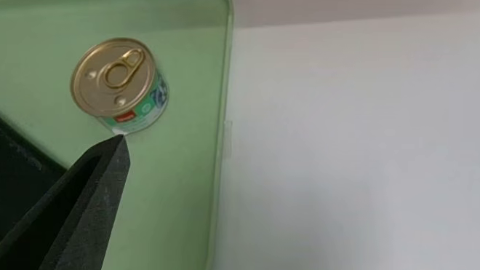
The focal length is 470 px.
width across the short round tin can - 6.3 cm
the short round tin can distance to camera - 34.5 cm
